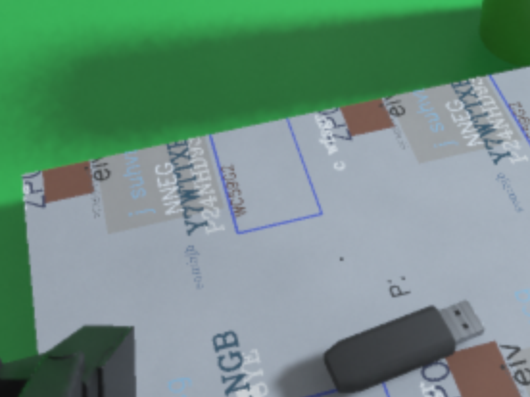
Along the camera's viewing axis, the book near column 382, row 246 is 26.6cm out.
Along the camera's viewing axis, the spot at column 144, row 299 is 25.7cm out.
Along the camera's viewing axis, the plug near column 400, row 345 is 23.0cm out.
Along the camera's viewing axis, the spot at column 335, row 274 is 25.9cm out.
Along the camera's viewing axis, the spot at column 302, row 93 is 33.7cm out.
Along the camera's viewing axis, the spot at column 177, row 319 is 25.2cm out.
